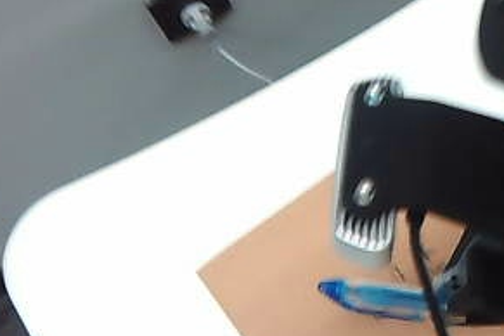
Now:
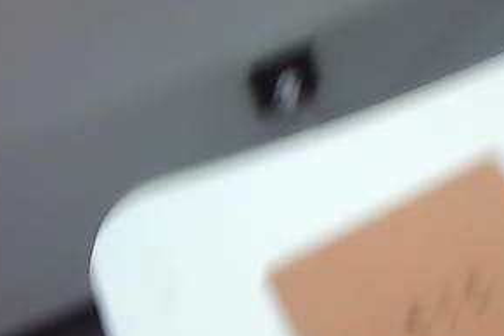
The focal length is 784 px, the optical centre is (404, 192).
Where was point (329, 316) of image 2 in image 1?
[276, 310]
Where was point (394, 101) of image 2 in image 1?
[314, 3]
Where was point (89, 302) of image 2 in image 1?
hidden
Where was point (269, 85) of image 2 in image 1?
[174, 9]
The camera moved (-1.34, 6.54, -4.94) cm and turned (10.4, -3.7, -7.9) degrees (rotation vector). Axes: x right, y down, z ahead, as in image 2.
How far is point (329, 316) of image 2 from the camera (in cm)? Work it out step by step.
Same point in image 1: (276, 310)
Lens distortion: small
Corrected for the turn = (276, 310) rotated by (-10.4, 3.7, 7.9) degrees = (298, 443)
Parallax in y = 443 - 316 = 127 px
Pixels from centre = 443 - 192 = 251 px
Depth = (focal length × move down - pixels from centre × move ahead) / parallax = (784 × 6.54 - 251 × (-4.94)) / 127 = (5127.36 - (-1239.94)) / 127 = 6367.3 / 127 = 50.1 cm
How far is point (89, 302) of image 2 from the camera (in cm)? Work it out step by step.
Same point in image 1: hidden, so can't triangulate
Depth ≈ 121.6 cm
